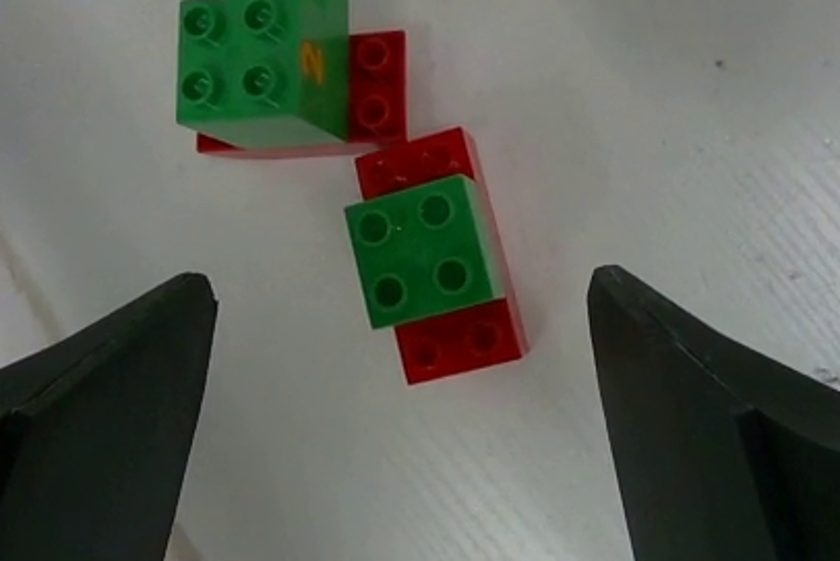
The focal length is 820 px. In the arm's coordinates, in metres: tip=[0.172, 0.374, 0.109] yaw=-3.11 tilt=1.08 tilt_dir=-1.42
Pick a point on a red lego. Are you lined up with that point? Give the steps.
Red lego: at (481, 336)
Spot straight below the gripper: (453, 299)
Offset right in the picture ≈ 0.004 m
Offset up in the picture ≈ -0.009 m
Picture right, in the arm's axes = (cos(yaw), sin(yaw)) = (cos(-3.11), sin(-3.11)) = (-1.000, -0.032)
Picture up, in the arm's axes = (-sin(yaw), cos(yaw)) = (0.032, -1.000)
Move = offset right * picture right + offset up * picture up = 0.004 * (-1.000, -0.032) + (-0.009) * (0.032, -1.000) = (-0.004, 0.009) m
Target = tip + move = (0.172, 0.374) + (-0.004, 0.009) = (0.168, 0.383) m
Length of the move = sqrt((-0.004)^2 + 0.009^2) = 0.010 m
Lined up (within 0.02 m)? 0.010 < 0.02, so yes
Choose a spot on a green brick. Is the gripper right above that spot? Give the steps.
Green brick: at (261, 67)
Spot straight below the gripper: (453, 299)
Offset right in the picture ≈ -0.039 m
Offset up in the picture ≈ 0.053 m
Picture right, in the arm's axes = (cos(yaw), sin(yaw)) = (cos(-3.11), sin(-3.11)) = (-1.000, -0.032)
Picture up, in the arm's axes = (-sin(yaw), cos(yaw)) = (0.032, -1.000)
Move = offset right * picture right + offset up * picture up = -0.039 * (-1.000, -0.032) + 0.053 * (0.032, -1.000) = (0.041, -0.052) m
Target = tip + move = (0.172, 0.374) + (0.041, -0.052) = (0.213, 0.322) m
Length of the move = sqrt(0.041^2 + (-0.052)^2) = 0.066 m
Lined up (within 0.02 m)? 0.066 >= 0.02, so no
